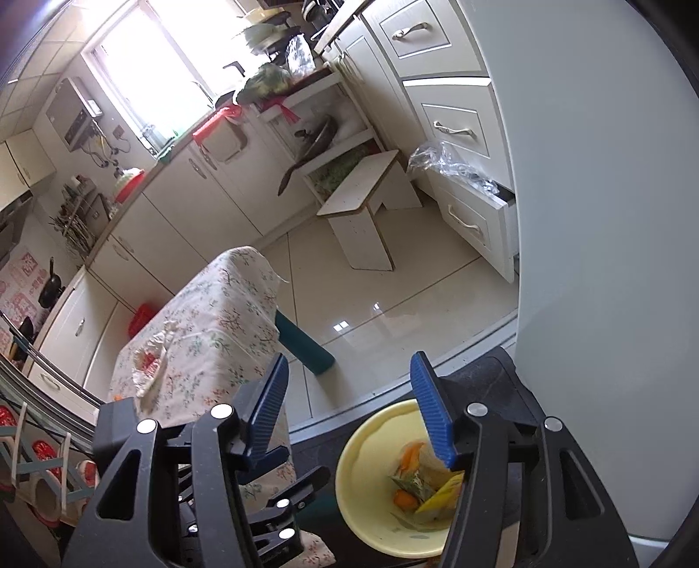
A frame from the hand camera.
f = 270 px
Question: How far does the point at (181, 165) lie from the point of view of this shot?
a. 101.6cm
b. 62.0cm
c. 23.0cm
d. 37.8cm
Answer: a. 101.6cm

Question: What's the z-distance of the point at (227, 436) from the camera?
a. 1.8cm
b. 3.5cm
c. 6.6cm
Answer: c. 6.6cm

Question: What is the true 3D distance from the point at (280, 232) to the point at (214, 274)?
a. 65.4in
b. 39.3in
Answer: b. 39.3in

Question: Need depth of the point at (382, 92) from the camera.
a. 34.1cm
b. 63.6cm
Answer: b. 63.6cm

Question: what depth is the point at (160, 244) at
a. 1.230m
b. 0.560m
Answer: a. 1.230m

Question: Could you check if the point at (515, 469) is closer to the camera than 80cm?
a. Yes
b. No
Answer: a. Yes

